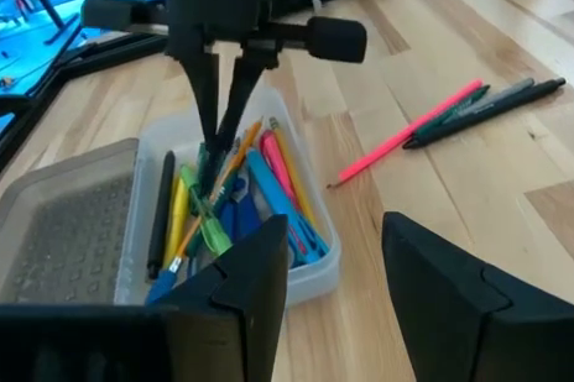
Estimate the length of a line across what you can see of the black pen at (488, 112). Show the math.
Real size: about 14.6 cm
Edge pixels: (403, 148), (565, 80)
Apparent size = sqrt((565 - 403)^2 + (148 - 80)^2) = 176 px
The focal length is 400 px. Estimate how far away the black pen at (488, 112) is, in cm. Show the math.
Depth = focal length * real size / apparent size = 400 * 14.6 / 176 = 33.2 cm
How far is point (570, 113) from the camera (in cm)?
30.2
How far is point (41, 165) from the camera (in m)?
0.450
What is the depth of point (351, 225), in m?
0.275
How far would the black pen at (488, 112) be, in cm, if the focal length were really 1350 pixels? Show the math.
Depth = focal length * real size / apparent size = 1350 * 14.6 / 176 = 112.0 cm
